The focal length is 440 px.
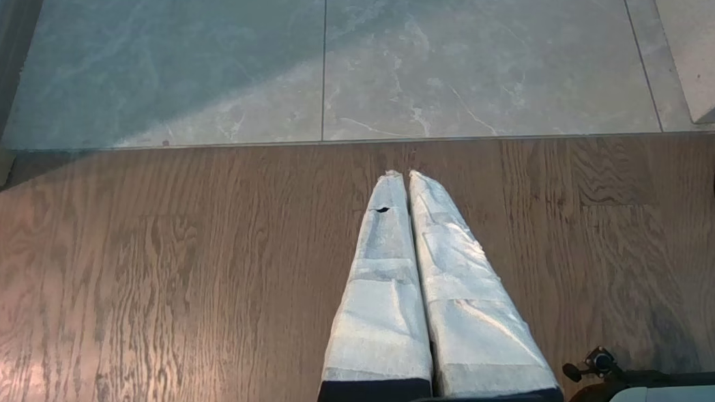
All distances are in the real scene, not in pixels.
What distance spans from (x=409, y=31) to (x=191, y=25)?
0.44m

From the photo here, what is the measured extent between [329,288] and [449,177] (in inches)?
10.88

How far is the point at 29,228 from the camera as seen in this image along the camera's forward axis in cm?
75.3

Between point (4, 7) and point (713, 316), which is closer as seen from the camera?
point (713, 316)

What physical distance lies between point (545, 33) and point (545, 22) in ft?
0.09

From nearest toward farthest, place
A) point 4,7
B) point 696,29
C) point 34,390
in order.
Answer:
point 34,390 → point 696,29 → point 4,7

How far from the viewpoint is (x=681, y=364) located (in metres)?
0.64

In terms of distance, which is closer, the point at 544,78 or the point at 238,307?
the point at 238,307

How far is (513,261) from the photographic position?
708mm

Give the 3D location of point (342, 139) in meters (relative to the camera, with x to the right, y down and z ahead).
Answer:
(-0.028, -0.110, 0.801)

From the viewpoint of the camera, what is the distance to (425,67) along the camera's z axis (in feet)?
2.80

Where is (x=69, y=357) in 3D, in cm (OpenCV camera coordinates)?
(-44.0, 24.0, 67.5)

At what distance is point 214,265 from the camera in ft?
2.37

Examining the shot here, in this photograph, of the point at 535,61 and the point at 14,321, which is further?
the point at 535,61

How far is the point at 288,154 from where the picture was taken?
79.2 centimetres

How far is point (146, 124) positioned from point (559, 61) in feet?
2.58

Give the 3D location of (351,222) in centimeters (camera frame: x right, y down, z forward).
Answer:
(-1.2, 3.6, 74.0)

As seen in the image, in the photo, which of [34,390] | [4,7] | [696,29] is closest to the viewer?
[34,390]

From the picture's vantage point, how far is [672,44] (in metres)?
0.83

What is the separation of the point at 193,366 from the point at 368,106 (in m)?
0.53

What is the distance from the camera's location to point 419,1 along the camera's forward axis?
36.01 inches

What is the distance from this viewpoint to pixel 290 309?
2.269ft

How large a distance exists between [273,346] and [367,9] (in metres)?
0.67
